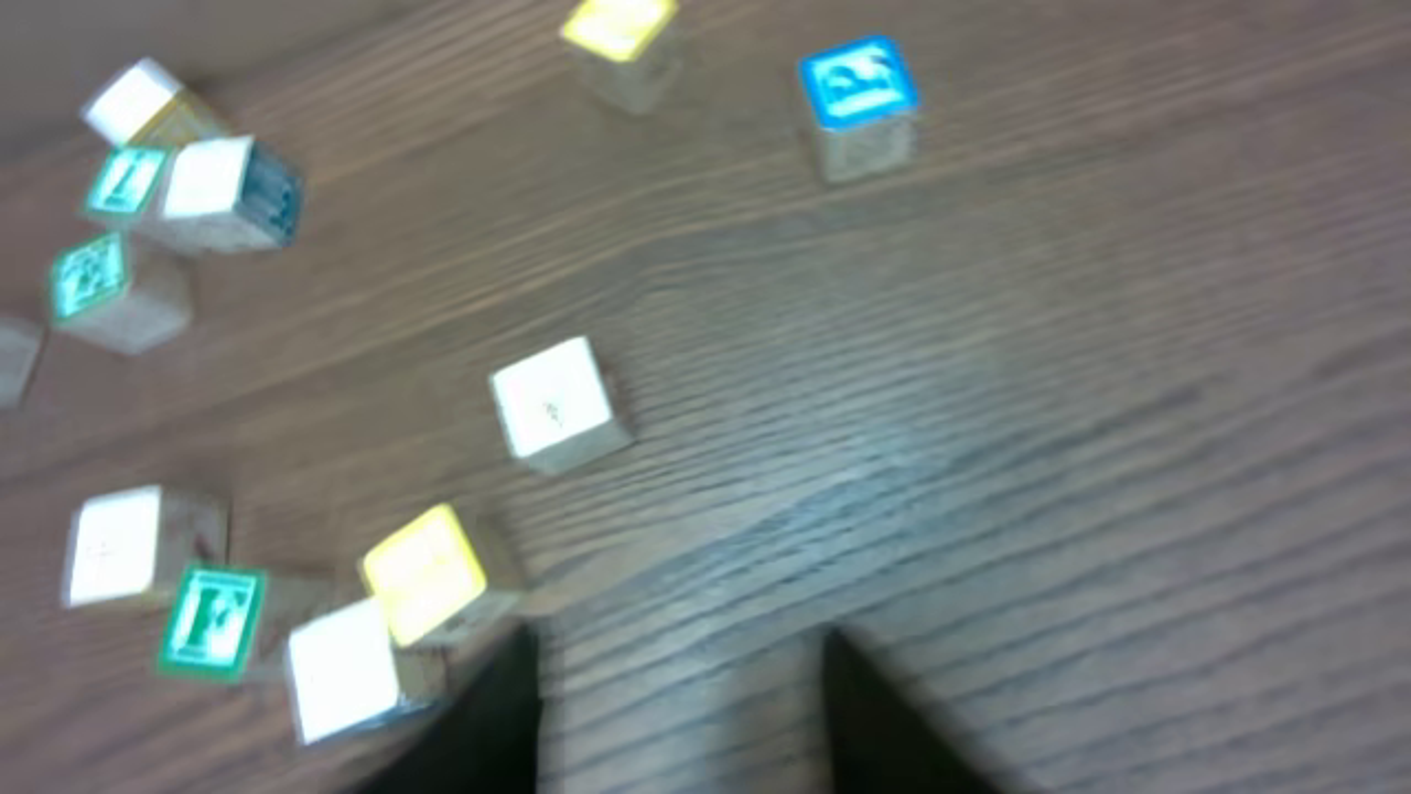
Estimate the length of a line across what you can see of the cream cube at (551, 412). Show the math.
Real size ~ 3.3 cm
Endpoints: (506, 432), (608, 388)
Size in the image = sqrt((608 - 506)**2 + (432 - 388)**2) = 111 px
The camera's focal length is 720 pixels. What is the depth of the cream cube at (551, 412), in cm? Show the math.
Depth = focal length * real size / size in the image = 720 * 3.3 / 111 = 21.4 cm
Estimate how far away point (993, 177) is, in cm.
24.3
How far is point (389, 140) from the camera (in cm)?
29.8
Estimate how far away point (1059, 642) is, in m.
0.196
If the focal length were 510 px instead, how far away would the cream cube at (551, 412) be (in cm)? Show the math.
Depth = focal length * real size / size in the image = 510 * 3.3 / 111 = 15.2 cm
